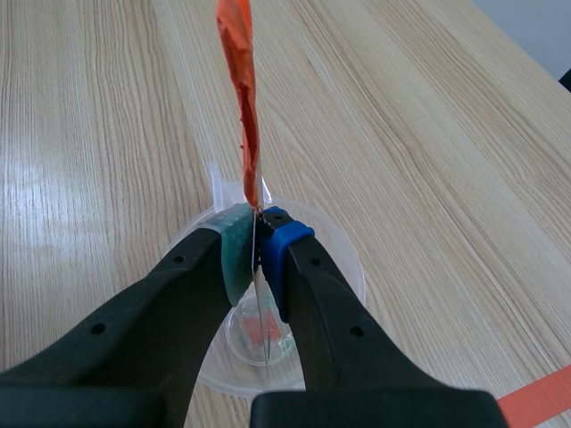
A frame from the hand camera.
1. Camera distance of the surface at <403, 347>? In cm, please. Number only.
22.9
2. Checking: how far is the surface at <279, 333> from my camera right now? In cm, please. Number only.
22.8
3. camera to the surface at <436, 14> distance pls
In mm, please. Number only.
435
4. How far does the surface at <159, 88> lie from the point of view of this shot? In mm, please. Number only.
341
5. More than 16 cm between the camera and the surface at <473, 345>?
Yes.
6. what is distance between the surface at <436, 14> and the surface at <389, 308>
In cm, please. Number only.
38.8
